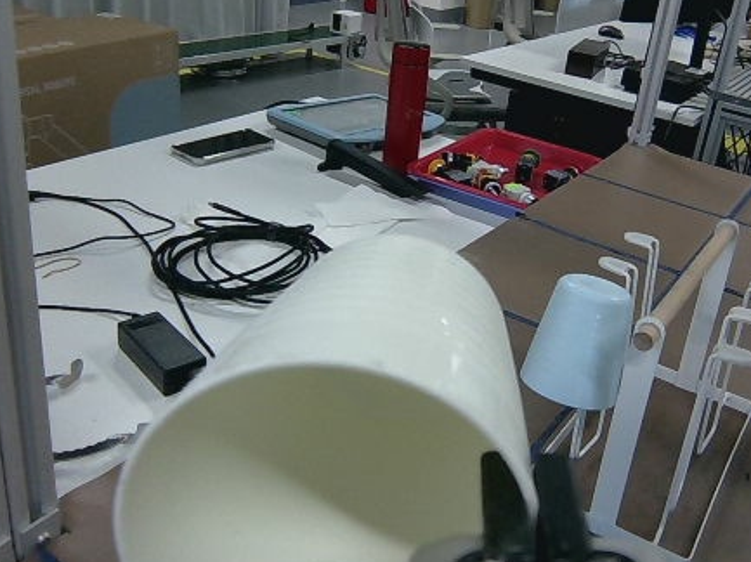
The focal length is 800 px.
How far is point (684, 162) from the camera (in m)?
1.423
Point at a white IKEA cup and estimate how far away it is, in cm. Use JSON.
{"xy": [323, 450], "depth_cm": 20.2}
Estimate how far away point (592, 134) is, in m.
2.135
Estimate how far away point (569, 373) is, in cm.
58.3
